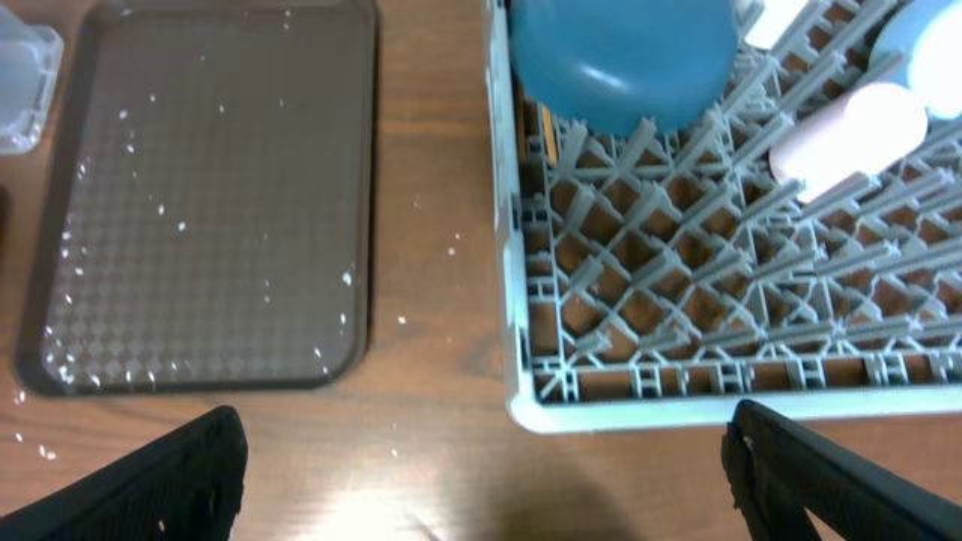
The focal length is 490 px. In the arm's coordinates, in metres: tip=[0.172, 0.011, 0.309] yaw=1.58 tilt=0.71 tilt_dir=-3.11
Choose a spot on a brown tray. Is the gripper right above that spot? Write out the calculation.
Brown tray: at (199, 292)
Going straight down, the gripper lands at: (483, 420)
Error right in the picture ≈ -0.252 m
Error up in the picture ≈ 0.105 m
Picture right, in the arm's axes = (cos(yaw), sin(yaw)) = (cos(1.58), sin(1.58)) = (-0.009, 1.000)
Picture up, in the arm's axes = (-sin(yaw), cos(yaw)) = (-1.000, -0.009)
Move = error right × picture right + error up × picture up = -0.252 × (-0.009, 1.000) + 0.105 × (-1.000, -0.009) = (-0.103, -0.253) m
Target = tip + move = (0.172, 0.011) + (-0.103, -0.253) = (0.069, -0.242) m
Distance to move = √((-0.103)² + (-0.253)²) = 0.273 m
Lined up (within 0.02 m)? 0.273 ≥ 0.02, so no
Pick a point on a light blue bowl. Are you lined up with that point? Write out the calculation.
Light blue bowl: at (623, 60)
Going straight down, the gripper lands at: (483, 420)
Error right in the picture ≈ 0.104 m
Error up in the picture ≈ 0.260 m
Picture right, in the arm's axes = (cos(yaw), sin(yaw)) = (cos(1.58), sin(1.58)) = (-0.009, 1.000)
Picture up, in the arm's axes = (-sin(yaw), cos(yaw)) = (-1.000, -0.009)
Move = error right × picture right + error up × picture up = 0.104 × (-0.009, 1.000) + 0.260 × (-1.000, -0.009) = (-0.261, 0.102) m
Target = tip + move = (0.172, 0.011) + (-0.261, 0.102) = (-0.089, 0.113) m
Distance to move = √((-0.261)² + 0.102²) = 0.280 m
Lined up (within 0.02 m)? 0.280 ≥ 0.02, so no
